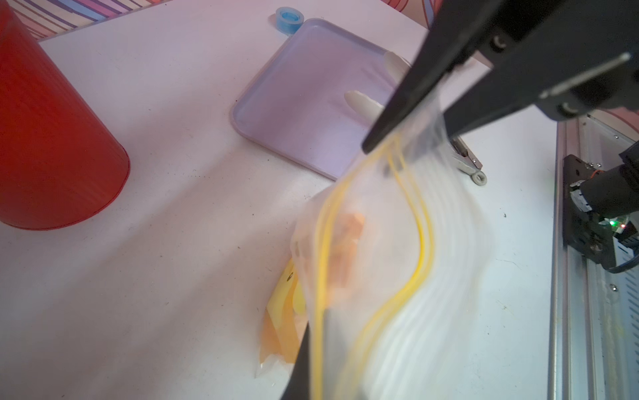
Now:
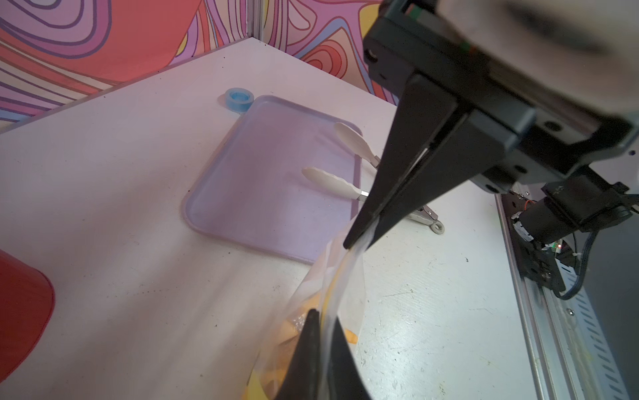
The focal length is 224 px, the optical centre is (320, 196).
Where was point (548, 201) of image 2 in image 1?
[625, 169]
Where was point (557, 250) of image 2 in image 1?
[618, 230]
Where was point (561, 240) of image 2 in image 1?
[627, 219]
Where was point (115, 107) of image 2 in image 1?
[175, 15]
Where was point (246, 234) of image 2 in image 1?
[285, 147]
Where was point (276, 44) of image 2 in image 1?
out of view
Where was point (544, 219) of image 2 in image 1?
[612, 189]
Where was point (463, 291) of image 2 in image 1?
[493, 241]
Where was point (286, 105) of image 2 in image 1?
[336, 32]
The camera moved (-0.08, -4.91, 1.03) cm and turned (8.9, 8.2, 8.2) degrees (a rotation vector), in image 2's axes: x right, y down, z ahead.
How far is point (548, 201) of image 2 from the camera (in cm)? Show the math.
Match in image 1: (625, 169)
Lens distortion: small
Corrected for the turn = (625, 169) rotated by (-8.9, -8.2, -8.2) degrees = (541, 171)
Parallax in y = 171 - 201 = -30 px
Pixels from centre = 171 - 196 = -25 px
Depth = (focal length * move down - pixels from centre * move ahead) / parallax = (224 * (-4.91) - (-25) * 1.03) / (-30) = (-1099.84 - (-25.75)) / (-30) = -1074.09 / (-30) = 35.8 cm
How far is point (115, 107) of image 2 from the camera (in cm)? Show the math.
Match in image 1: (175, 15)
Lens distortion: small, but non-square pixels can throw off triangulation
Depth by eye ~ 35.3 cm
